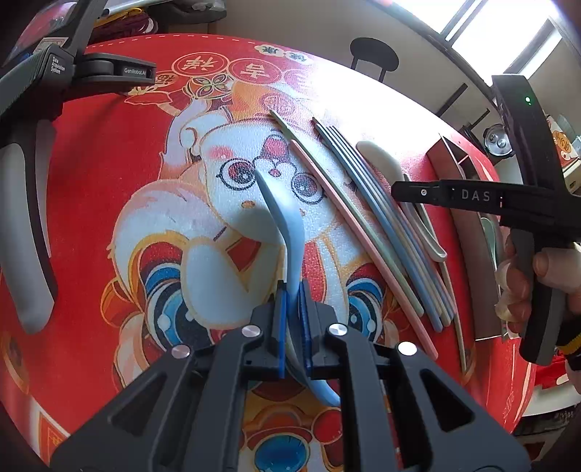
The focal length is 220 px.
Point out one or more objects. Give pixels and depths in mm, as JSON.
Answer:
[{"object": "blue spoon", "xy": [287, 224], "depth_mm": 111}]

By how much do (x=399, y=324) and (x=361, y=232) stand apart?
8.0 cm

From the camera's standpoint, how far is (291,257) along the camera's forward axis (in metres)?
0.112

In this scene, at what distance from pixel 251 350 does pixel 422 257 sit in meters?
0.173

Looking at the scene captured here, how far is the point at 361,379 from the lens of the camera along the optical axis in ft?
0.162

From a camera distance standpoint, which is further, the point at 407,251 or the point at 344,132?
the point at 344,132

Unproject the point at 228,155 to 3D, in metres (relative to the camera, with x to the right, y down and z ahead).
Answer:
(-0.048, -0.060, 0.161)

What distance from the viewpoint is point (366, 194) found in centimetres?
18.6

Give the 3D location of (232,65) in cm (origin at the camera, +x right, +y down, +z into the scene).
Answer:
(-7.5, -21.9, 22.4)

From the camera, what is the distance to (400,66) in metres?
0.846

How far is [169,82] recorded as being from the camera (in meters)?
0.178

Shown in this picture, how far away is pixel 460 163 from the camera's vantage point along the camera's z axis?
28.7 centimetres

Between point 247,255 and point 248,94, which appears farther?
point 248,94

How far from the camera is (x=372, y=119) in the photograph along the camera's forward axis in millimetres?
261

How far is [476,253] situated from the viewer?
7.58 inches

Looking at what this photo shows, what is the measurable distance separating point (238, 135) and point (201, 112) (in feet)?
0.155

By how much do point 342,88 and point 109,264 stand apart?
350mm

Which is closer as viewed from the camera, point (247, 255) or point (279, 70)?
point (247, 255)
